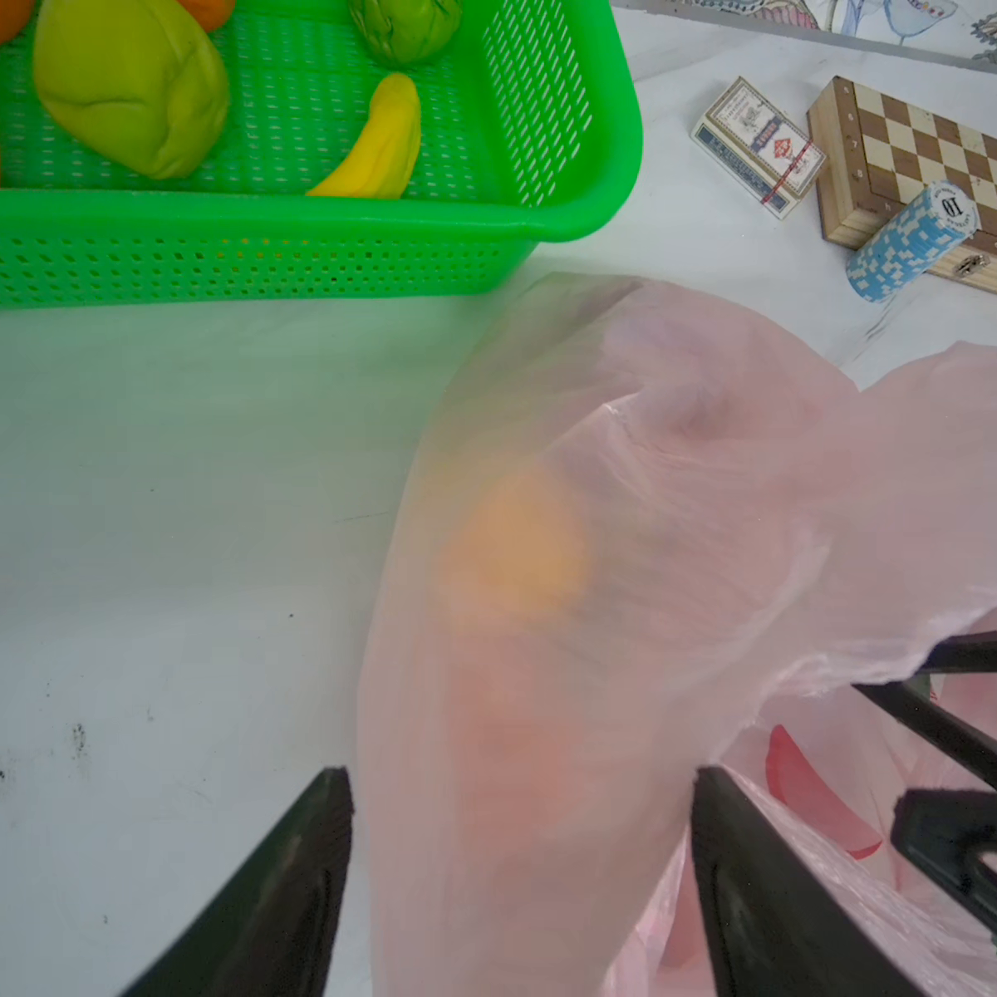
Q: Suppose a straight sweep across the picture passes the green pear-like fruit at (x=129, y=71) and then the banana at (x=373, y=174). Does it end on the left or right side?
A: right
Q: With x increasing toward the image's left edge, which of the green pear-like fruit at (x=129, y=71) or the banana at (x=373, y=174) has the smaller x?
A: the banana
